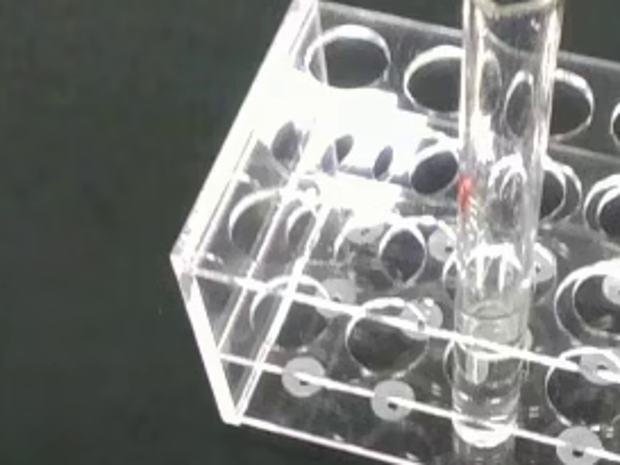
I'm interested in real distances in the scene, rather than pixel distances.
Query: What's the straight distance from the point at (x=260, y=391) over to the point at (x=350, y=71)?
Result: 83 mm.
Query: Estimate the distance from the camera to the point at (x=398, y=411).
Result: 342 mm.
Query: What's the camera's distance to the point at (x=396, y=443)?
Result: 340 mm.
Query: Next, the distance between the point at (x=310, y=341) and the point at (x=396, y=443).
Result: 33 mm.
Query: Estimate depth: the point at (x=310, y=341).
Result: 342 mm.
Query: Compare the depth of the point at (x=210, y=110) and the point at (x=350, y=71); which is closer to the camera?
Result: The point at (x=350, y=71).
